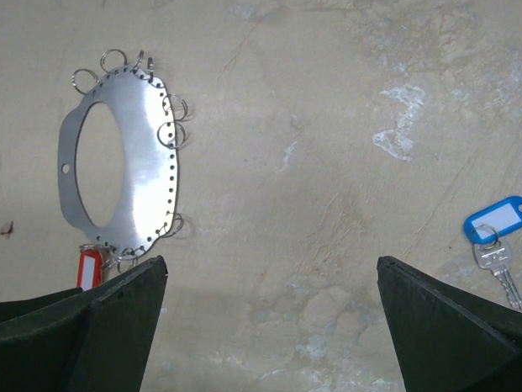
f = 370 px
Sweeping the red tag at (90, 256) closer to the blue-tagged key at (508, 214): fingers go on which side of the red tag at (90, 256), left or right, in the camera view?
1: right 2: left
2

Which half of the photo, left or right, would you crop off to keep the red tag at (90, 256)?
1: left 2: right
2

